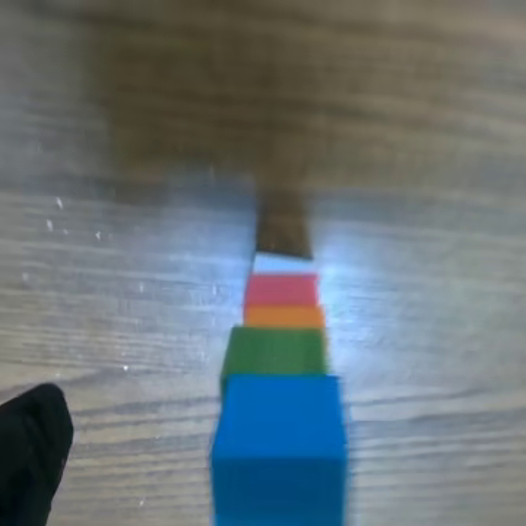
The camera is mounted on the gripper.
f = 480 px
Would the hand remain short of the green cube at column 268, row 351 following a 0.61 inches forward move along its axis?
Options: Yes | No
Yes
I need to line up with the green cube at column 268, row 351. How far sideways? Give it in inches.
0.4 inches left
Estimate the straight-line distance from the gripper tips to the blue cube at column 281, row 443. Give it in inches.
0.3 inches
